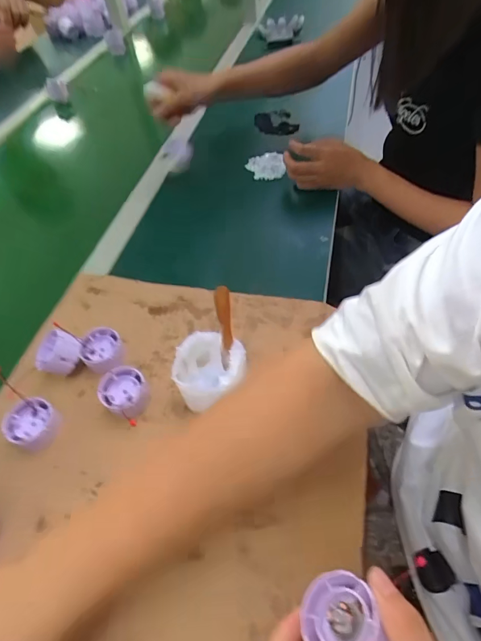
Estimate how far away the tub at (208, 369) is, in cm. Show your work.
Edges: (203, 331), (202, 412)
Physical size ≈ 7.9 cm
Apparent size = sqrt((203 - 202)^2 + (412 - 331)^2) = 81 px
Focal length ≈ 380 px
Depth = focal length * physical size / apparent size = 380 * 7.9 / 81 = 37.1 cm
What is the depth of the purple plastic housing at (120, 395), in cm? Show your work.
Edges: (126, 365), (126, 418)
Physical size ≈ 5.5 cm
Apparent size = 418 - 365 = 53 px
Depth = focal length * physical size / apparent size = 380 * 5.5 / 53 = 39.4 cm
